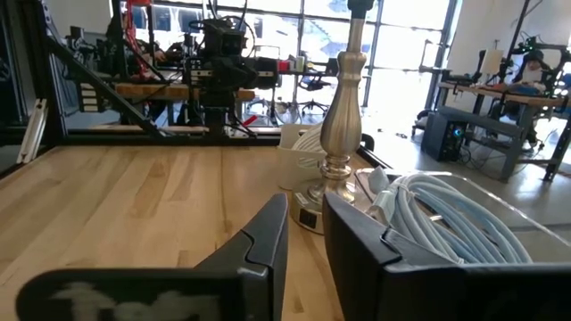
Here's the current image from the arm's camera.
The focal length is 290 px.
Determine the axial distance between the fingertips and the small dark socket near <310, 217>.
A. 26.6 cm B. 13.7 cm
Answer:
A
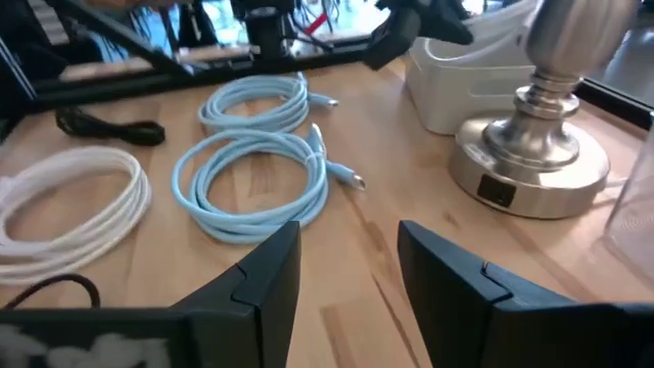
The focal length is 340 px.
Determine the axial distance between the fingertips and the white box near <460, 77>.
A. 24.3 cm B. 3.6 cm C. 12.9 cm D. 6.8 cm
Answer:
A
